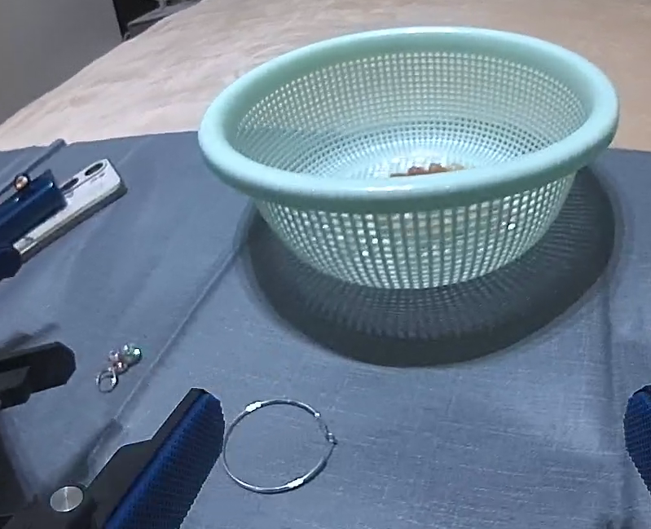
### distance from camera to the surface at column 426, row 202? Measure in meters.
0.159 meters

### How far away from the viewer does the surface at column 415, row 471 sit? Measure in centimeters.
16.3 centimeters

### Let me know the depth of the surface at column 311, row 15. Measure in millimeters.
722 millimeters

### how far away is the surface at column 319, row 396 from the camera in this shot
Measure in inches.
7.8 inches

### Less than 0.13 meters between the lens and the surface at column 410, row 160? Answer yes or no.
no

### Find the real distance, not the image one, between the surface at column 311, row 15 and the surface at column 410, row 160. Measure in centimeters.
52.6 centimeters

